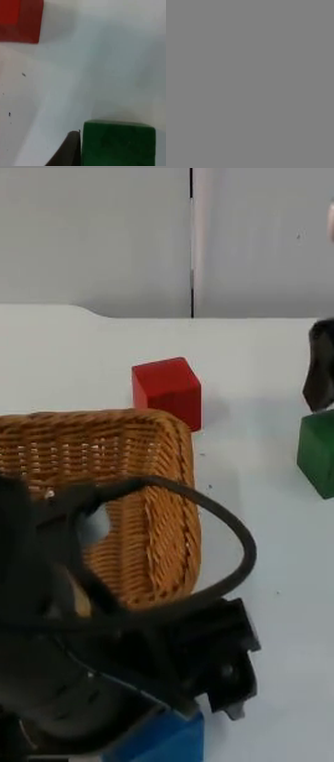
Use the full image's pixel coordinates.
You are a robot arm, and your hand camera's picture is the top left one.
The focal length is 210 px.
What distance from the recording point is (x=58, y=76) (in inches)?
8.26

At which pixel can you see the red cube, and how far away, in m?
(10, 19), 0.171 m

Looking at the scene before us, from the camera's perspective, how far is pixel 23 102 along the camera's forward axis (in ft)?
0.686

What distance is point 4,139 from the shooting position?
0.205 m

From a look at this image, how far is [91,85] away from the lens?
0.204 metres

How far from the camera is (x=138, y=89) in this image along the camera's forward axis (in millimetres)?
198

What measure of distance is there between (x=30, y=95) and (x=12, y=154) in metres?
0.058

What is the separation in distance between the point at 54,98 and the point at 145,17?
4.74 inches

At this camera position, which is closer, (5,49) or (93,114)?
(93,114)

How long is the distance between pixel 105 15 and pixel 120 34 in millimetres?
26

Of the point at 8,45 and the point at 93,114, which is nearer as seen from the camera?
the point at 93,114

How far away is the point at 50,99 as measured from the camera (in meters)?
0.206

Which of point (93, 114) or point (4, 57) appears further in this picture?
point (4, 57)

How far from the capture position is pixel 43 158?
19.7 centimetres

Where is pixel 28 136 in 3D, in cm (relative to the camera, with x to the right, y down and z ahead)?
(-5.2, 5.1, 20.2)

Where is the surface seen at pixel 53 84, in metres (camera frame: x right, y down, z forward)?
(-0.029, 0.002, 0.209)

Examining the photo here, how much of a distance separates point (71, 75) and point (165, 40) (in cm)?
9.7

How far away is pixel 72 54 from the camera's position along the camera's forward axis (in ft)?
0.697
